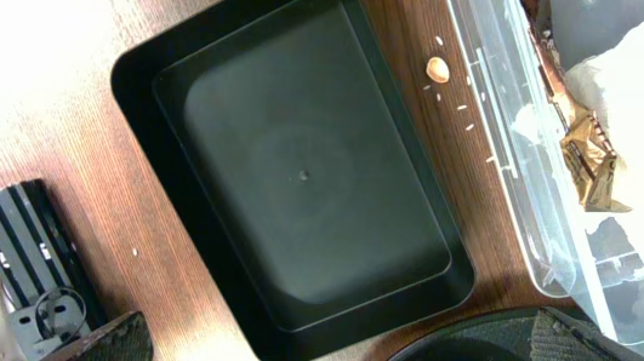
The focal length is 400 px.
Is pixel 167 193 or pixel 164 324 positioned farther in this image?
pixel 164 324

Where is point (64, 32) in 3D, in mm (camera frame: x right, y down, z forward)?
(-207, -120, 331)

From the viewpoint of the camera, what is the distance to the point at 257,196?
1.097 feet

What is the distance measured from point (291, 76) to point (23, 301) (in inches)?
11.89

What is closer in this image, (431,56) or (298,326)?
(431,56)

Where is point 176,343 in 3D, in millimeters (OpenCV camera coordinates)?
(-135, 152, 369)

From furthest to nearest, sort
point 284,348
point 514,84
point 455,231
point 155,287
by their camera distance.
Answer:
point 155,287 → point 284,348 → point 455,231 → point 514,84

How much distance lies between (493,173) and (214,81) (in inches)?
9.29

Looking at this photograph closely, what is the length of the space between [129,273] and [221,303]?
0.288 ft

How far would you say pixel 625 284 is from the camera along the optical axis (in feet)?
0.996

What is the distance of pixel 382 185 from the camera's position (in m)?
0.321

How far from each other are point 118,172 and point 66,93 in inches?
3.00

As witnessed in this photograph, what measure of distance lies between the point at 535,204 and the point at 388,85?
0.495 feet

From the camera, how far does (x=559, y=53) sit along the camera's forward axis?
28.6 centimetres

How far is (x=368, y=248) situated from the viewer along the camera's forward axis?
0.332 metres

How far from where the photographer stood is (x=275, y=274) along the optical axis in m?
0.345

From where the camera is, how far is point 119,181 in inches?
13.69

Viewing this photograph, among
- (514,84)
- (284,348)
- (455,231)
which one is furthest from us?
(284,348)

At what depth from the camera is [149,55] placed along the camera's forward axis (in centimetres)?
29.8

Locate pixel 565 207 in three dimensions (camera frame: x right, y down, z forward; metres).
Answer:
(0.138, 0.015, 0.214)

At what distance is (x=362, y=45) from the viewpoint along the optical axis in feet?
0.997

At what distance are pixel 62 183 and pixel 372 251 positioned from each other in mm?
276

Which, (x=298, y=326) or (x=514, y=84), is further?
(x=298, y=326)
